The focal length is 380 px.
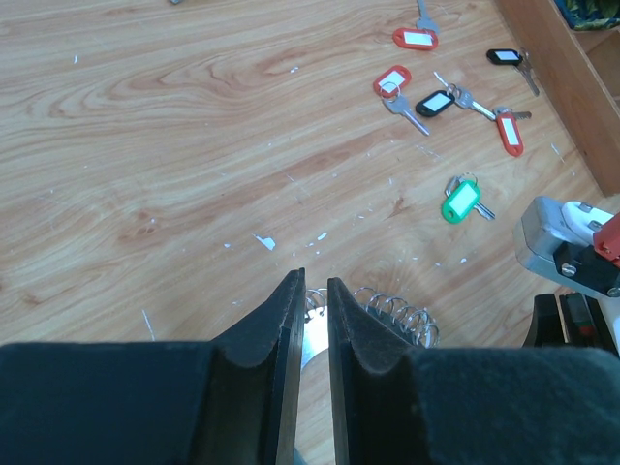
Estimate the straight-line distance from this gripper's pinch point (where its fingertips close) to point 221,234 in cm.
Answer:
13.2

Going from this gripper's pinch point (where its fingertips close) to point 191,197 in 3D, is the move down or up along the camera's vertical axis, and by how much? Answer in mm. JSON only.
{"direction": "up", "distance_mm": 46}

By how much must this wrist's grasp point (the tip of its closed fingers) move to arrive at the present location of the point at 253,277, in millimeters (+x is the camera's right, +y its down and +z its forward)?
(-42, 10, 111)

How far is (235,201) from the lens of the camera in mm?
274

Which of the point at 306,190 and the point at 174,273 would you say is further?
the point at 306,190

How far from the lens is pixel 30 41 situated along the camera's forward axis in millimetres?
265

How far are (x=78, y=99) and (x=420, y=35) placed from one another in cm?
31.9

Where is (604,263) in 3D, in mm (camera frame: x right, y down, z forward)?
(119, 11, 154)

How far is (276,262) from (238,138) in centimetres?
10.1

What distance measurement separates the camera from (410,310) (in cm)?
28.8

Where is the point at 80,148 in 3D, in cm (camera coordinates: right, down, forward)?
(-15.8, -5.9, 25.2)

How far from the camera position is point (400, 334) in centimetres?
27.9

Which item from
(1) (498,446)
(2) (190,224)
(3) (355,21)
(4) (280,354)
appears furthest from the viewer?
(3) (355,21)

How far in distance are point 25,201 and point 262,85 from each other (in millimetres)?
188

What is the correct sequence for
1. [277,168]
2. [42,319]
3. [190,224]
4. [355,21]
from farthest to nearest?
[355,21] → [277,168] → [190,224] → [42,319]

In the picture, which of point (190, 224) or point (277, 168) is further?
point (277, 168)

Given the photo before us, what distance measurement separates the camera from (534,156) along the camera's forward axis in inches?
15.21

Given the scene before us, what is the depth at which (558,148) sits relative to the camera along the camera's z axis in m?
0.40

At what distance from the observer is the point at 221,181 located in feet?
0.90

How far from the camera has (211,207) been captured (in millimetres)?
267

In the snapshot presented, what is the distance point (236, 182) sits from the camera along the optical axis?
278mm

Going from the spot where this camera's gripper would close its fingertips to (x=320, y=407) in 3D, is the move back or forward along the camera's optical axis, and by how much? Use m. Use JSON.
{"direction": "forward", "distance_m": 0.097}

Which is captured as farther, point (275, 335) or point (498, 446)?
point (275, 335)

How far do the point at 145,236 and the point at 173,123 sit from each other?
0.09 meters

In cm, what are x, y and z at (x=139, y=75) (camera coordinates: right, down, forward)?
(-13.3, -12.1, 28.2)

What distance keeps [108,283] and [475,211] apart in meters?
0.30

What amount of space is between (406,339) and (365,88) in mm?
222
